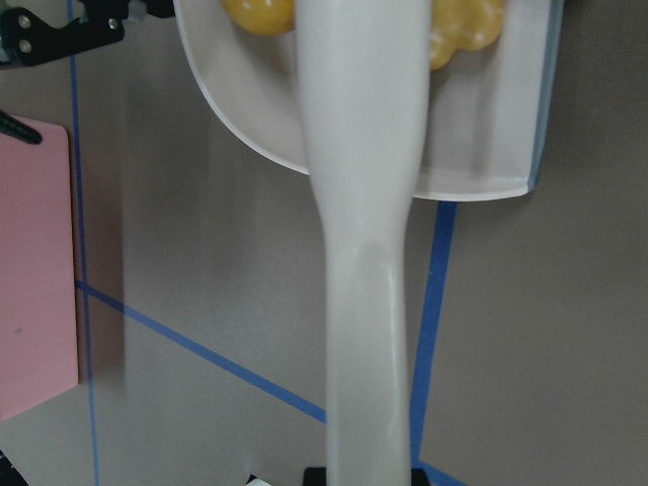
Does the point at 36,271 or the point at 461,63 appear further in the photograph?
the point at 36,271

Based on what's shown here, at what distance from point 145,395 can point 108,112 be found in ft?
0.896

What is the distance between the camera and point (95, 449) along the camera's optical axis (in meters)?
0.563

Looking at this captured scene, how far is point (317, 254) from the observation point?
0.297 m

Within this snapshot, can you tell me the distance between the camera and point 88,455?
580 mm

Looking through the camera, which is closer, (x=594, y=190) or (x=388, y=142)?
(x=388, y=142)

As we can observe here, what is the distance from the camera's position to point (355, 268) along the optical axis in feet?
0.433

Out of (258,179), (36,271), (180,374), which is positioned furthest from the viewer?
(36,271)

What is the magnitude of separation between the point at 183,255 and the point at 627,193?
0.312 m

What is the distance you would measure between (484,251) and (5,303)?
462mm

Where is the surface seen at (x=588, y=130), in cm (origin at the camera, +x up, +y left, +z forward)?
(4.6, -10.9, 19.4)

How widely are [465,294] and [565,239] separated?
0.055 meters

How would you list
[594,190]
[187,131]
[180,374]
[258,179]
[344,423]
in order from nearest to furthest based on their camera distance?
[344,423] < [594,190] < [258,179] < [187,131] < [180,374]

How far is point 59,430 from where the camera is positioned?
630 mm

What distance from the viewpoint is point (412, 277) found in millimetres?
257

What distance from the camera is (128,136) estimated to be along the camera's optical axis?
1.338 feet

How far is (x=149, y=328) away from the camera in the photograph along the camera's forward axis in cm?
44.0

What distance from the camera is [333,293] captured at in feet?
0.443

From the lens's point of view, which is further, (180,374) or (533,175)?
(180,374)

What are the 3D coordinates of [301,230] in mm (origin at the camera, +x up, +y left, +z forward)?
(7, 16, 302)

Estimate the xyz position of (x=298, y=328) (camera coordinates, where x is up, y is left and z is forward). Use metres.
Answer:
(-0.059, 0.018, 0.319)

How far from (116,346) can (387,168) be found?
443 mm
